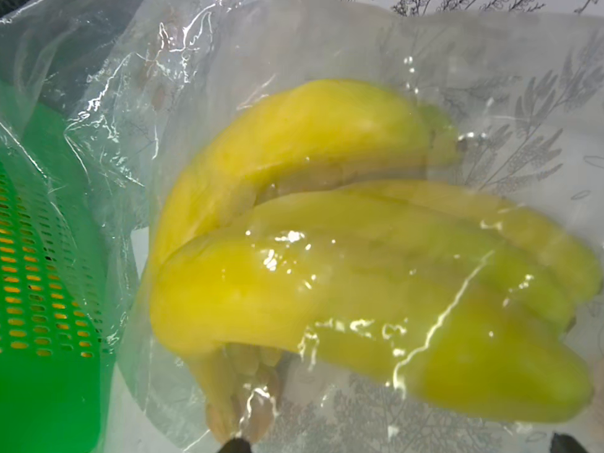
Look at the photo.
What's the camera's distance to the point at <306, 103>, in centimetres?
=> about 16.5 cm
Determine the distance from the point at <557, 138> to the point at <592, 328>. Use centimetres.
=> about 7.0 cm
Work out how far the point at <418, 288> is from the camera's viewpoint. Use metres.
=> about 0.113 m
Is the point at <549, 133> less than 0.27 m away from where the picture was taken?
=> yes
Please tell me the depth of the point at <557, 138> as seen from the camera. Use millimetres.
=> about 150 mm
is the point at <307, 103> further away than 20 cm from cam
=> no
